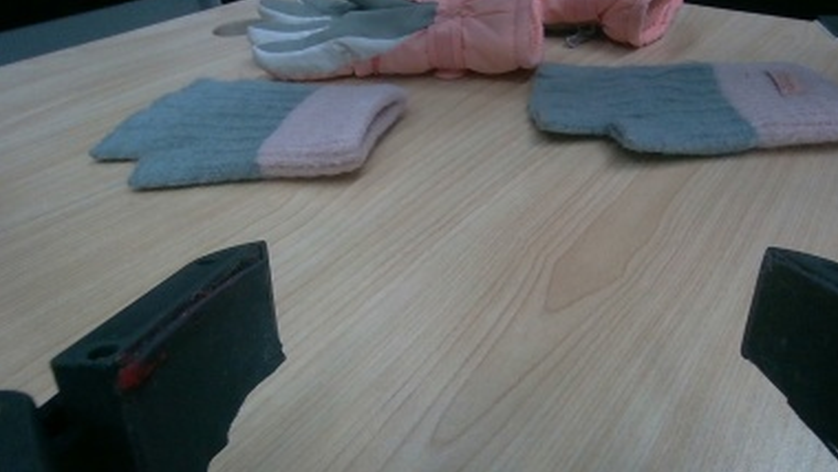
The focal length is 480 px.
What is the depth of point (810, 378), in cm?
7.5
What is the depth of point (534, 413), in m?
0.136
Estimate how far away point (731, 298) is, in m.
0.165
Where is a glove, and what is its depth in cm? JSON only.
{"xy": [256, 129], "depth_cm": 25.1}
